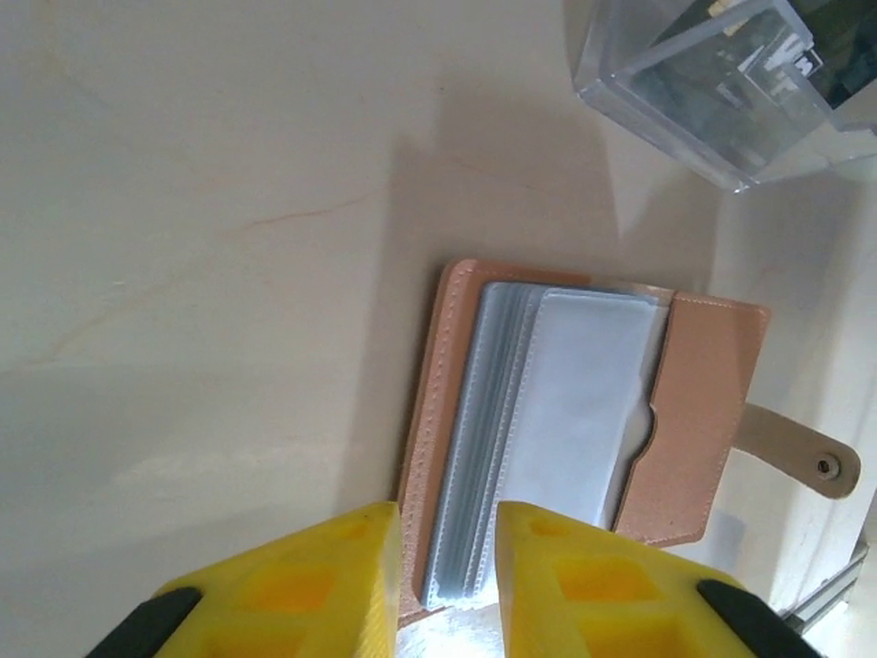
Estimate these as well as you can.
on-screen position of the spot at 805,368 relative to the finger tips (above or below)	above
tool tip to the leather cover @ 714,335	6.0 inches
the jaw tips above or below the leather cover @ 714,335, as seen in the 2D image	below
